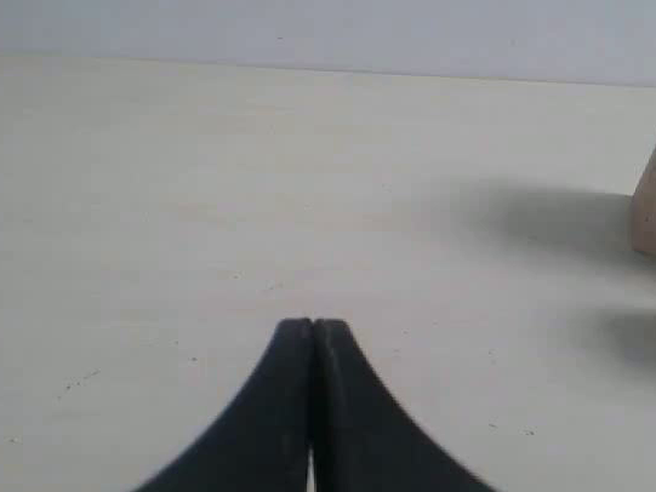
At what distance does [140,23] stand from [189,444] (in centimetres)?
47.4

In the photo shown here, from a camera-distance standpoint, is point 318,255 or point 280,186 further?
point 280,186

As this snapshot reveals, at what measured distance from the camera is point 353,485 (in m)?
0.067

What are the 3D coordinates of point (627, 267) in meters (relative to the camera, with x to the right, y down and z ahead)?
(0.211, 0.014, 0.433)

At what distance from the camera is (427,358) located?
35.3cm

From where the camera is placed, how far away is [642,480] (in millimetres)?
307

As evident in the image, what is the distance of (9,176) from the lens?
1.498 feet

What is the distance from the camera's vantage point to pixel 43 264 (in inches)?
15.16

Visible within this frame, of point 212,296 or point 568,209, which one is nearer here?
point 212,296

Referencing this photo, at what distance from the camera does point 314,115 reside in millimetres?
572

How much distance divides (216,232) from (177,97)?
218 millimetres

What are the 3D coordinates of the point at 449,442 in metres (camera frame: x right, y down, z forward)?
(0.061, 0.099, 0.314)

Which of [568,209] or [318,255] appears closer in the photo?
[318,255]

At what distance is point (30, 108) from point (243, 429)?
553 millimetres

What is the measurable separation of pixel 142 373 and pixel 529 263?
267 mm

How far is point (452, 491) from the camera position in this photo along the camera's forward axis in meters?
0.067

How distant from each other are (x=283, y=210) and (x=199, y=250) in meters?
0.075

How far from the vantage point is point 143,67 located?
62.8cm

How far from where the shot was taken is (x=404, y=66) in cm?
65.7

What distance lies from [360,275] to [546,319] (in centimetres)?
11.9

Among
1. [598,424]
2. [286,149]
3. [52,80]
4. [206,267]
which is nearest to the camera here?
[598,424]

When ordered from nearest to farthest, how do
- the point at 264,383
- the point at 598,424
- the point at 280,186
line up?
the point at 264,383 → the point at 598,424 → the point at 280,186

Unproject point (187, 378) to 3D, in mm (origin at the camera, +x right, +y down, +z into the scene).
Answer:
(-76, 72, 328)
